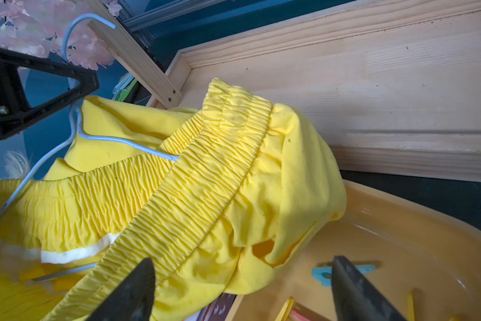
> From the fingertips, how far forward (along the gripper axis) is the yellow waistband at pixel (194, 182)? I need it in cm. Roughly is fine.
Around 7 centimeters.
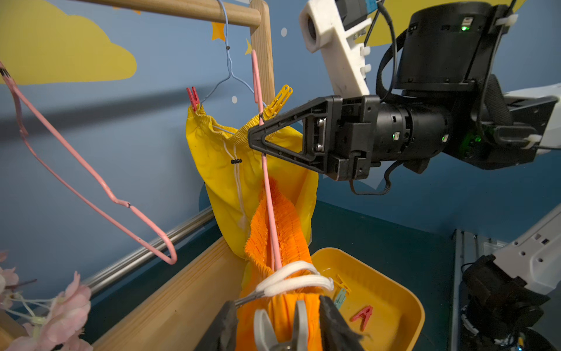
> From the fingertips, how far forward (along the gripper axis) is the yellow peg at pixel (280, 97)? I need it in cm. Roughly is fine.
Around 30 centimeters.
